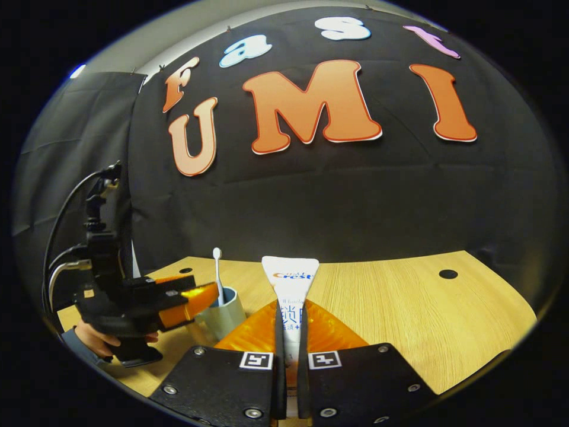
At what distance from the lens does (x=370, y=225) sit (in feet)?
1.54

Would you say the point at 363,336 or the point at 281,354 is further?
the point at 363,336

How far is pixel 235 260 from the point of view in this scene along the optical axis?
669 mm

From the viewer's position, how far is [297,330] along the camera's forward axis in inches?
3.86

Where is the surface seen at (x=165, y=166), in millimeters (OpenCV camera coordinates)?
(-511, -231, 678)

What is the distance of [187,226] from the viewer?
715mm

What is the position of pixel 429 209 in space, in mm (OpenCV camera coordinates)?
(380, -17, 392)

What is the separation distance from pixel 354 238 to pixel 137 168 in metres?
1.02

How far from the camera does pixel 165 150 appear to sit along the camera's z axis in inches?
26.08

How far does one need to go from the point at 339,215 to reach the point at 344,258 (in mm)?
150

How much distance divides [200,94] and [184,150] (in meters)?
0.27

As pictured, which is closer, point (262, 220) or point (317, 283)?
point (317, 283)

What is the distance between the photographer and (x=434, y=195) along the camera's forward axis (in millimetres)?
376

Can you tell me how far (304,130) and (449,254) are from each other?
22.95 inches

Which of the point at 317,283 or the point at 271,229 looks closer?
the point at 317,283

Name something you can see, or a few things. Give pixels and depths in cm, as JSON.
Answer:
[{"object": "white flat-crimped toothpaste tube", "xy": [290, 284], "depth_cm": 14.4}, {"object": "light wood desktop", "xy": [411, 308], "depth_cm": 25.0}]

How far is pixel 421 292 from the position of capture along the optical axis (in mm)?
286

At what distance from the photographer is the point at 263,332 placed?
0.09m
